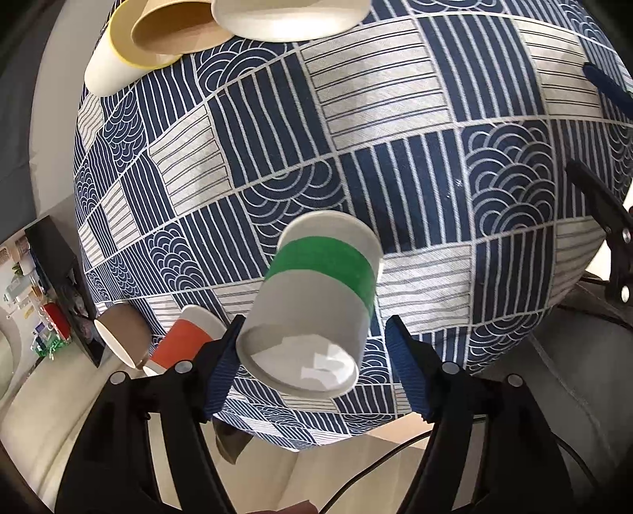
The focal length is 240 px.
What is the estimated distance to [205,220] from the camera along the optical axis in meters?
0.184

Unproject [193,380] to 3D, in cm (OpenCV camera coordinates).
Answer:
(-4.2, 4.3, 6.9)

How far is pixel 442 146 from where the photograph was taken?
116 millimetres

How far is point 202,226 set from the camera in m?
0.188

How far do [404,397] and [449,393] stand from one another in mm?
211

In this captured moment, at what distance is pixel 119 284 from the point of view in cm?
29.2

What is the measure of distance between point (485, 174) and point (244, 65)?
6.60 inches

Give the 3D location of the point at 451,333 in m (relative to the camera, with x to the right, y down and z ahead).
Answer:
(0.113, 0.063, 0.174)

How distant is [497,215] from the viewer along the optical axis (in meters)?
0.124

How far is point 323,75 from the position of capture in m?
0.114

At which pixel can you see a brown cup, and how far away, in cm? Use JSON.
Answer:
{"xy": [119, 336], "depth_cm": 24.8}

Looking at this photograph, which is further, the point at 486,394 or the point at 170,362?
the point at 170,362

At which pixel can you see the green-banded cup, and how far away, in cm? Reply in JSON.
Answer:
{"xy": [321, 288], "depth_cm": 10.2}

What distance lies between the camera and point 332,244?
12.7 cm

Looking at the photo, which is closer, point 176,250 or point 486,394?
point 486,394

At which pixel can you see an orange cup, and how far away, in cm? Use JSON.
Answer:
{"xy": [182, 343], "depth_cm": 20.4}

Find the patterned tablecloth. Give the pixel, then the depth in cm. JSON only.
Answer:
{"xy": [395, 98], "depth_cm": 11.1}

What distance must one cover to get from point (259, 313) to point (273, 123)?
4.50 inches

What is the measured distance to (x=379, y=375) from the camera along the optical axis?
219 mm

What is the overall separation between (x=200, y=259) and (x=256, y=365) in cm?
14.0

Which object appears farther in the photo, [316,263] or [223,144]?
[223,144]
